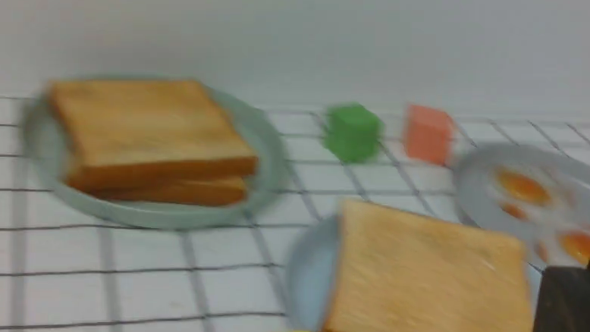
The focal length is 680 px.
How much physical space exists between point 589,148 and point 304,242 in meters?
0.410

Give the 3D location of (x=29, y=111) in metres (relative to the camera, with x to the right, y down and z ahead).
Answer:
(-0.192, -0.040, 0.503)

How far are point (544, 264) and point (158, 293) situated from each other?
0.284m

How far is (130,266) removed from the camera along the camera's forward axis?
0.417m

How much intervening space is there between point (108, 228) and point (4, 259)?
64 millimetres

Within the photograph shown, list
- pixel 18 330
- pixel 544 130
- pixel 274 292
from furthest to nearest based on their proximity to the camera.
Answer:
pixel 544 130, pixel 274 292, pixel 18 330

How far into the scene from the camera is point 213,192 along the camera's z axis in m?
0.468

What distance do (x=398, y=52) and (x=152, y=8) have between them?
23.2 cm

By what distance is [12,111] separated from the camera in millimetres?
542

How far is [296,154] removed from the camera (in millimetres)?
571

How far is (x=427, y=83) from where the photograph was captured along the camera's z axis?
26.49 inches

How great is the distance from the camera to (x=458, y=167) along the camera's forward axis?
576mm

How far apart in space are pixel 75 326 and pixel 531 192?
1.292 feet

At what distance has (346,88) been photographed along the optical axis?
65.0 cm

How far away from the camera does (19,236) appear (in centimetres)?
42.3

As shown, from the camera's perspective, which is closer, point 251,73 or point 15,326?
point 15,326

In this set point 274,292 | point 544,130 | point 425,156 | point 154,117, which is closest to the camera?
point 274,292

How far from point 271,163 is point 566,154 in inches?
13.33

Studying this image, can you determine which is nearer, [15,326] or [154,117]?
[15,326]

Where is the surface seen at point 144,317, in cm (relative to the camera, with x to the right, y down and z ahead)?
(-8.3, 8.3, 38.4)

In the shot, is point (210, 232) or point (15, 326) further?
point (210, 232)

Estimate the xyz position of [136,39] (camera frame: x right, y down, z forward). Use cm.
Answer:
(-13.1, -10.5, 56.9)

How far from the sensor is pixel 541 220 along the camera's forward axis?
55.9cm
